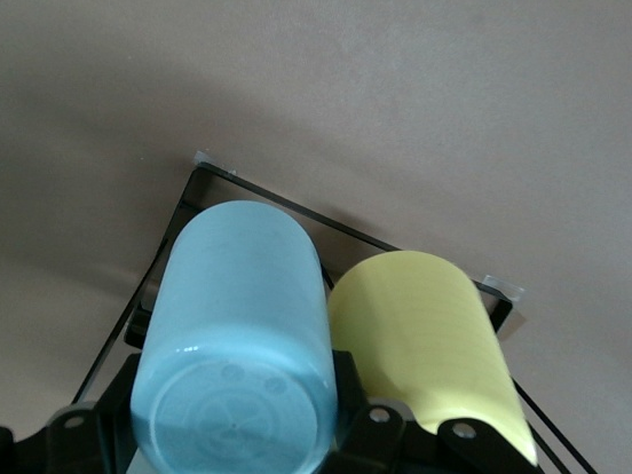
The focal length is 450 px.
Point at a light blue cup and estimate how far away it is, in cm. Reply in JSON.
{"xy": [236, 394], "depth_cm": 11.4}
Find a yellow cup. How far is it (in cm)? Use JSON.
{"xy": [407, 310], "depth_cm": 18.2}
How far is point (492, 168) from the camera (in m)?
0.28
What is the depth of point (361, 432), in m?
0.11
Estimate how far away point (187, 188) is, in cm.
27.5
